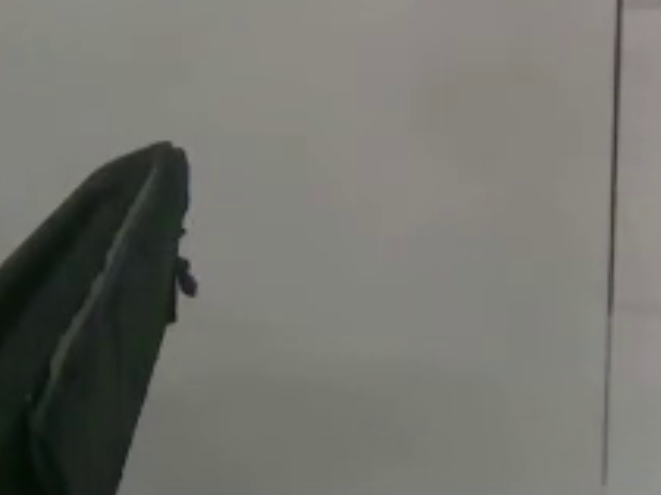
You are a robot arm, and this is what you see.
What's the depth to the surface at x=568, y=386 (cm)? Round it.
It's 66 cm away.

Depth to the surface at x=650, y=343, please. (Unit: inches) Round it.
About 24 in.

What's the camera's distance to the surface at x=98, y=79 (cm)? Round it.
Its depth is about 55 cm.

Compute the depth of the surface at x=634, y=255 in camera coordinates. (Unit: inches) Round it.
I'd say 23 in.

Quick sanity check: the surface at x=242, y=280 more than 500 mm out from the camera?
yes

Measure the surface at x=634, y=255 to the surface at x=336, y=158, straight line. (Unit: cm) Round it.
The distance is about 18 cm.

